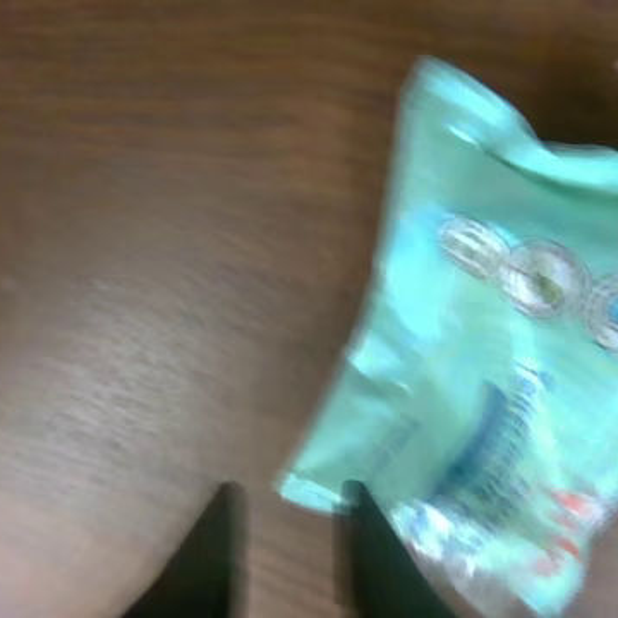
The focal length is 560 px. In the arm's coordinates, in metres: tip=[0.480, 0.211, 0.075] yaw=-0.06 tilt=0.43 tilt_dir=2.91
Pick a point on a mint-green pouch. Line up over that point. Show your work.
Mint-green pouch: at (577, 309)
Going straight down, the gripper lands at: (389, 353)
Offset right in the picture ≈ 0.043 m
Offset up in the picture ≈ 0.022 m
Picture right, in the arm's axes = (cos(yaw), sin(yaw)) = (cos(-0.06), sin(-0.06)) = (0.998, -0.060)
Picture up, in the arm's axes = (-sin(yaw), cos(yaw)) = (0.060, 0.998)
Move = offset right × picture right + offset up × picture up = 0.043 × (0.998, -0.060) + 0.022 × (0.060, 0.998) = (0.044, 0.019) m
Goal = tip + move = (0.480, 0.211) + (0.044, 0.019) = (0.524, 0.230) m
Length of the move = √(0.044² + 0.019²) = 0.048 m
Lined up before moving (within 0.02 m)? 0.048 ≥ 0.02, so no
